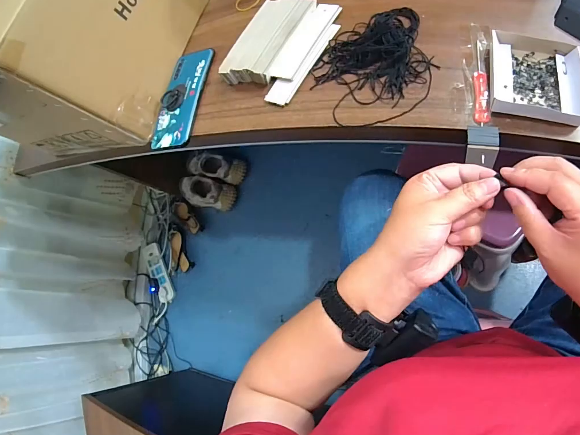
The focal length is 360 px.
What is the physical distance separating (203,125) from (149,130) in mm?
102

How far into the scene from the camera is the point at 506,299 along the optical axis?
89.0cm

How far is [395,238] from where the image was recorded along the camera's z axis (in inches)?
10.16

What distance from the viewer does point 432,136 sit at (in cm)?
34.3

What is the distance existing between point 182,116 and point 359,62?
24.8 centimetres

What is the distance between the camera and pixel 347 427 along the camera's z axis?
0.642ft

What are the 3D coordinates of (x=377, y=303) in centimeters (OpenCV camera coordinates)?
(7.0, 7.0, 27.7)

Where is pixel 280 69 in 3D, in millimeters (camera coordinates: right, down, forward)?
(-20, -185, 419)

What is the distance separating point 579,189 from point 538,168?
0.118ft

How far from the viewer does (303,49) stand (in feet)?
1.35

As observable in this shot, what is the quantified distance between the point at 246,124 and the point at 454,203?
281mm

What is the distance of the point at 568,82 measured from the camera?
0.914ft

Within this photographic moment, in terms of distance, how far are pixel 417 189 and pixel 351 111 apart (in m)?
0.15

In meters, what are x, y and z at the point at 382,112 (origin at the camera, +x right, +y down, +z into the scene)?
(0.094, -0.115, 0.362)

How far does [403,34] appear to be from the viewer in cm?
36.0

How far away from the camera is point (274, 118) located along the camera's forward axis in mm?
417

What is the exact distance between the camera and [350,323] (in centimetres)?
28.6

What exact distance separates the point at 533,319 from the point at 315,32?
51.1 cm
